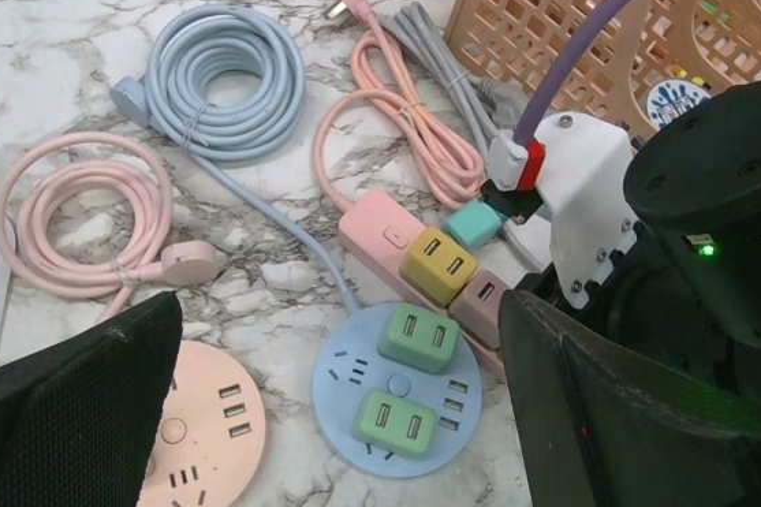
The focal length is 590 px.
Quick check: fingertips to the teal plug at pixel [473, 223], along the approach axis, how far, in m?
Measured along the approach axis, the fingertips are short of the teal plug at pixel [473, 223] by 0.183 meters.
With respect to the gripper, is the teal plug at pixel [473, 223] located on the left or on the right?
To reach the teal plug at pixel [473, 223], the hand has to go right.
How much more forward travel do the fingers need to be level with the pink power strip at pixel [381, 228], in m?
The gripper's remaining advance to be level with the pink power strip at pixel [381, 228] is 0.183 meters.
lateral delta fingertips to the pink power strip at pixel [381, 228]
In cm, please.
For the fingers to line up with the pink power strip at pixel [381, 228], the hand should shift 1.8 centimeters to the right.
